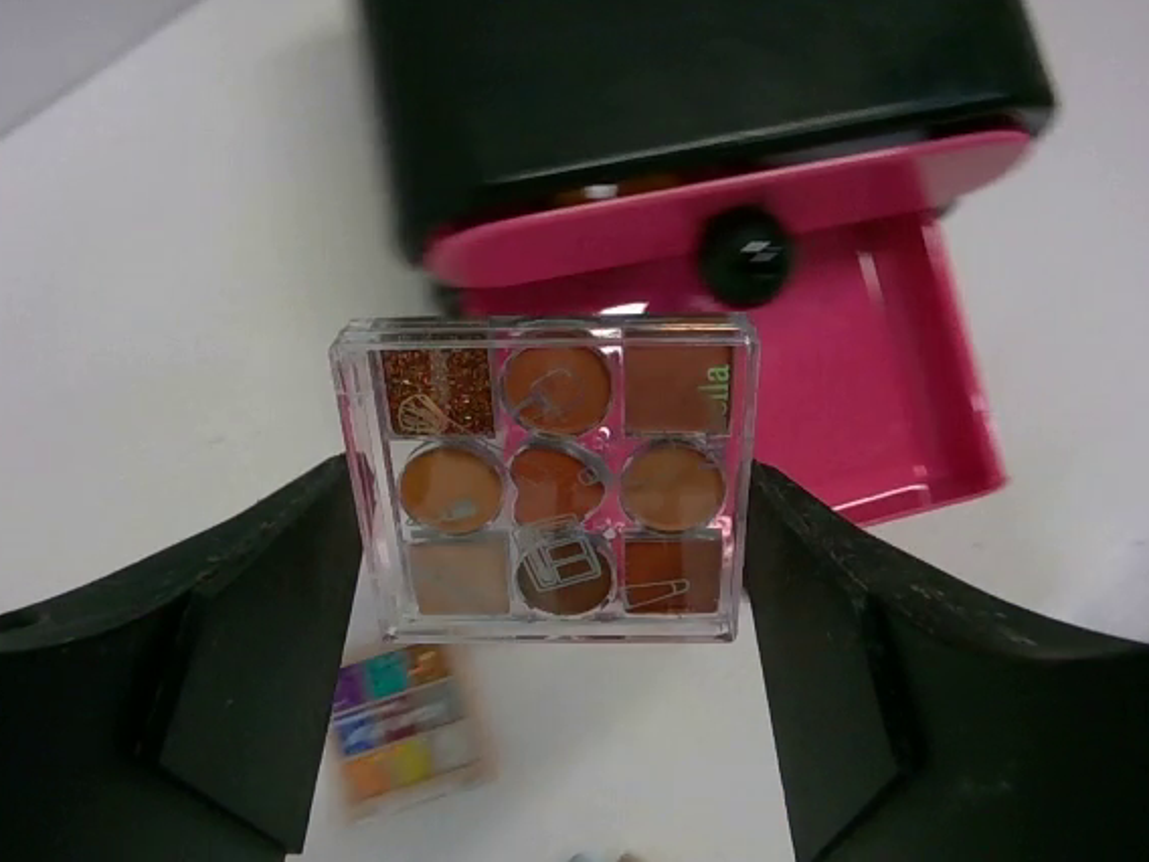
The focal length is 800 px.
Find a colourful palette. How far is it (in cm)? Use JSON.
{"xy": [399, 725], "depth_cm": 34.6}
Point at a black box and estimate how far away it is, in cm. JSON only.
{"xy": [686, 33], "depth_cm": 21.0}
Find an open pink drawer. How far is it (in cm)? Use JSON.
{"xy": [889, 377], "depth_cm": 31.1}
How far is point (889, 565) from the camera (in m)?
0.09
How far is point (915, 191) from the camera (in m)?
0.24
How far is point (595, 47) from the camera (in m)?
0.21
